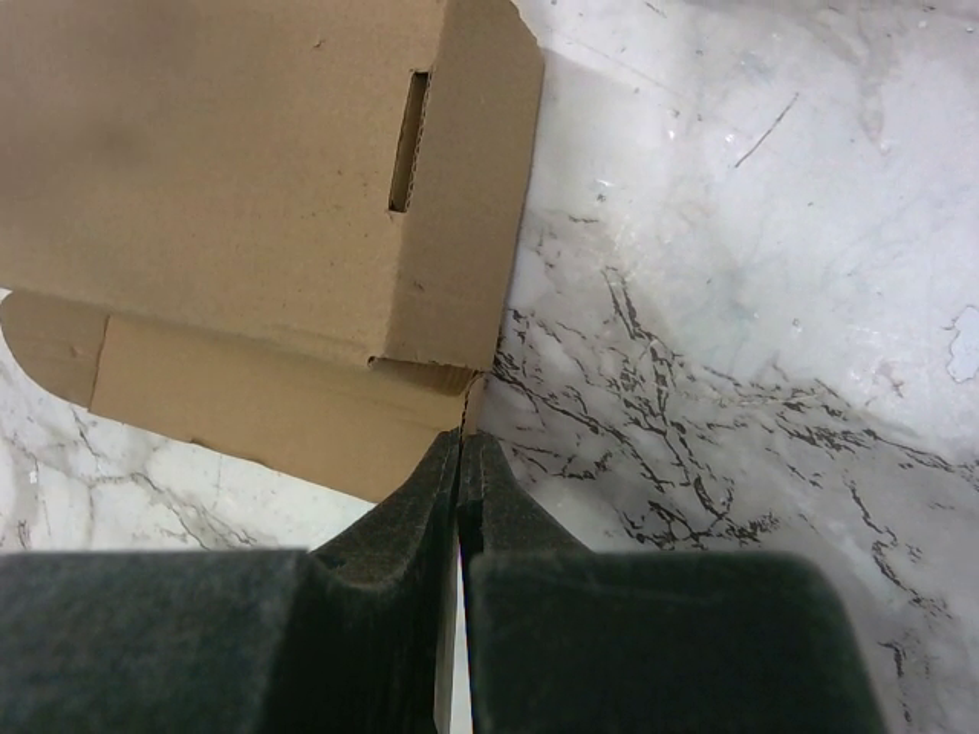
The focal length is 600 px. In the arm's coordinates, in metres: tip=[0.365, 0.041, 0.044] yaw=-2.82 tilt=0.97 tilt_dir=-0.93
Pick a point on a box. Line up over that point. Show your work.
Box: at (263, 194)
Where the gripper would land: (511, 433)
Gap right in the image ≈ -0.038 m
Gap up in the image ≈ 0.059 m
Image right, in the arm's axes = (cos(yaw), sin(yaw)) = (cos(-2.82), sin(-2.82)) = (-0.949, -0.316)
Image up, in the arm's axes = (-sin(yaw), cos(yaw)) = (0.316, -0.949)
Move = gap right × image right + gap up × image up = -0.038 × (-0.949, -0.316) + 0.059 × (0.316, -0.949) = (0.055, -0.044) m
Target = tip + move = (0.365, 0.041) + (0.055, -0.044) = (0.420, -0.003) m
Length of the move = √(0.055² + (-0.044)²) = 0.070 m
Lined up already (within 0.02 m)? 0.070 ≥ 0.02, so no
